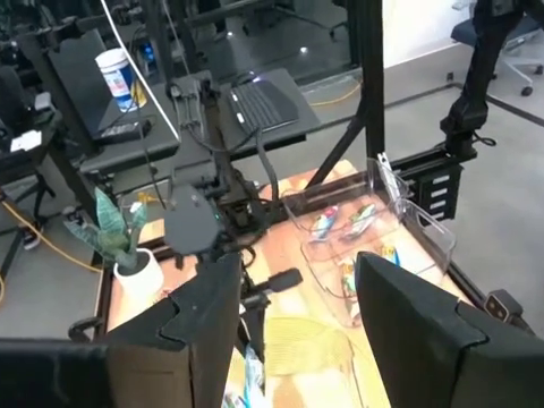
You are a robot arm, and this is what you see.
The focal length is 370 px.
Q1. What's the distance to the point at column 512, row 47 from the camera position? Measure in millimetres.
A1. about 3278 millimetres

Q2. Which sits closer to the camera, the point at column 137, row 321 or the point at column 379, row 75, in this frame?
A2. the point at column 137, row 321

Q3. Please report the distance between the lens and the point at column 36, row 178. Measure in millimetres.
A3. about 3209 millimetres

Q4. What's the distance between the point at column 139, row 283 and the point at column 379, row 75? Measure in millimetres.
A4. about 698 millimetres

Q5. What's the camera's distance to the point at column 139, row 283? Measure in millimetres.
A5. about 820 millimetres

